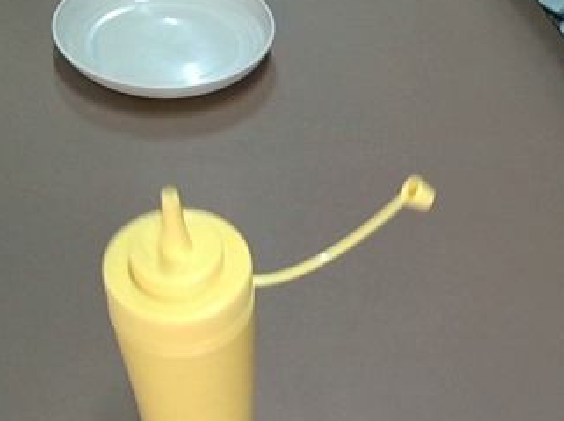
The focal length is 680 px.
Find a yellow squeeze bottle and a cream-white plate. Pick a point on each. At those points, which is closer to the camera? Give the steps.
Yellow squeeze bottle: at (178, 267), depth ~ 26.1 cm
Cream-white plate: at (153, 30), depth ~ 63.8 cm
Compare the depths: 26.1 < 63.8
Closer: yellow squeeze bottle
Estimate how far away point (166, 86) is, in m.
0.565
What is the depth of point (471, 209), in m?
0.549
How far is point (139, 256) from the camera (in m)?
0.264
